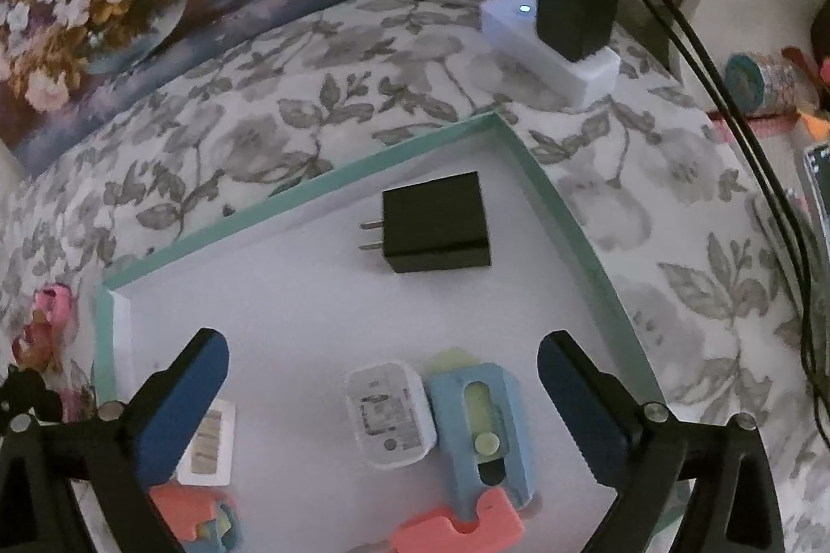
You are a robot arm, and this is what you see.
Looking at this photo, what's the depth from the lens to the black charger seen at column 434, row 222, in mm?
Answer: 175 mm
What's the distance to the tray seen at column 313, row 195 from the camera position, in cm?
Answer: 21.5 cm
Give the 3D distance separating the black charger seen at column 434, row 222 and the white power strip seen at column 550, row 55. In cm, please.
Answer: 15.0 cm
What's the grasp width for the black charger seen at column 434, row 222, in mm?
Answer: 50 mm
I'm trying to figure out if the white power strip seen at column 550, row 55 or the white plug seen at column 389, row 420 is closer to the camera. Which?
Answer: The white plug
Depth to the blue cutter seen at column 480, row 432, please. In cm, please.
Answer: 13.6 cm
